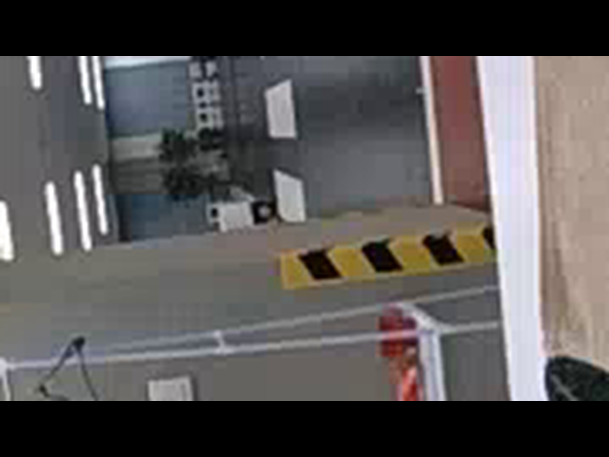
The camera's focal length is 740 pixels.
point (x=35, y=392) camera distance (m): 2.1
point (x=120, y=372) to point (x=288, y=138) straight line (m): 5.1
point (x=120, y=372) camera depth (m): 2.1
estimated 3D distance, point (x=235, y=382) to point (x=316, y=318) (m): 0.3
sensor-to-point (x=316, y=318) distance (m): 2.1
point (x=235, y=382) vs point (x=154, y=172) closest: point (x=235, y=382)
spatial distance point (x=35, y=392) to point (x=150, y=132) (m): 7.1
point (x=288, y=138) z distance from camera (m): 7.0
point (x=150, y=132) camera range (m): 8.9
